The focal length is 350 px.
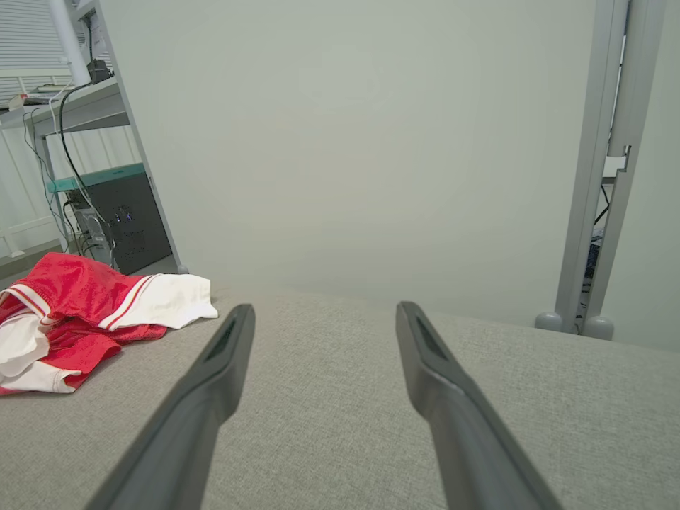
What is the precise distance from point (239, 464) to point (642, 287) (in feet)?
1.988

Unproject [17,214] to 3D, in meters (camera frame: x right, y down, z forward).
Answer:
(-1.969, -0.255, 1.999)

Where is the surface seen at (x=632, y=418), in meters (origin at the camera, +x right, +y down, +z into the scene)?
(0.193, 0.108, 0.225)

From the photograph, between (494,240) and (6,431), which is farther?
(494,240)

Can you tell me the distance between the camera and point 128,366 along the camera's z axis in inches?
13.29

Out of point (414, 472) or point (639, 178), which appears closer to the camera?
point (414, 472)

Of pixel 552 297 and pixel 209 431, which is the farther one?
pixel 552 297

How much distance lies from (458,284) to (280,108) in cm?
48.0

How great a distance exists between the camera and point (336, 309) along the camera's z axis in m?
0.427

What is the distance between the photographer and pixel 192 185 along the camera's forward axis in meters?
0.890

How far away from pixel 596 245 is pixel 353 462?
20.48 inches

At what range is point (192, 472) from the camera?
2.30 inches

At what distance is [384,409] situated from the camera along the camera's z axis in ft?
0.816

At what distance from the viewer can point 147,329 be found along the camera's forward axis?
1.251 ft

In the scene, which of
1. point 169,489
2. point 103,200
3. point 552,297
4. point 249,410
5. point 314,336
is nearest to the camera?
point 169,489

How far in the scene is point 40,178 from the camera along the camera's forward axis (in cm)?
208.1

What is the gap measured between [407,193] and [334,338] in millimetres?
366

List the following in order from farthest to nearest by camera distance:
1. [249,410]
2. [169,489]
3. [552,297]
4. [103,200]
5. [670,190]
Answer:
1. [103,200]
2. [552,297]
3. [670,190]
4. [249,410]
5. [169,489]

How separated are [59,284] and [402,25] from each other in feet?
1.943

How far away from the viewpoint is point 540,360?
29.4 cm

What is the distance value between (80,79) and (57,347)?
1.094 metres

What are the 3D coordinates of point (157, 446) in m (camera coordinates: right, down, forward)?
(-0.032, 0.034, 0.057)

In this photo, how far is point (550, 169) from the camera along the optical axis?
1.727 ft
